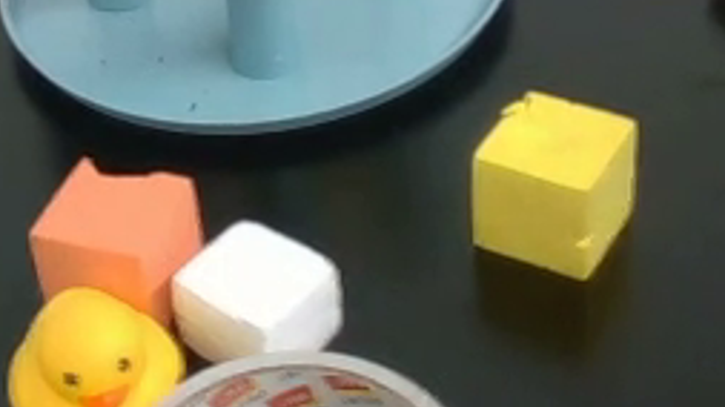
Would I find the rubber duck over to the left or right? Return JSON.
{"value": "left"}
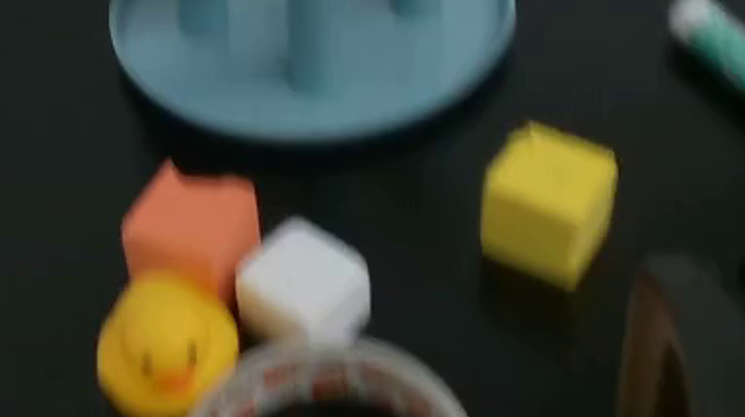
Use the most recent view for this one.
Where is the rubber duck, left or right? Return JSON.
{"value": "left"}
